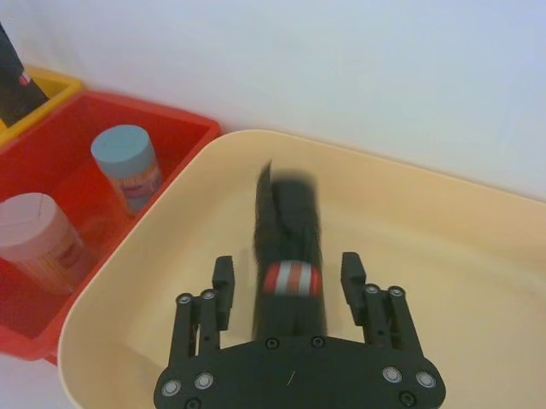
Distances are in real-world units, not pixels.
1. Please compute the straight-line distance between the spot at (372,113) and the spot at (419,317).
~6.8 inches
2. What's the depth of the spot at (372,113) in this frame?
~10.8 inches
3. The spot at (4,82) — depth?
~12.7 inches
4. Which of the spot at (91,211) and the spot at (367,83) is the camera farther from?
The spot at (91,211)
5. Looking at this photo, is the spot at (419,317) farther from the camera than the spot at (95,27)? True or false?
False
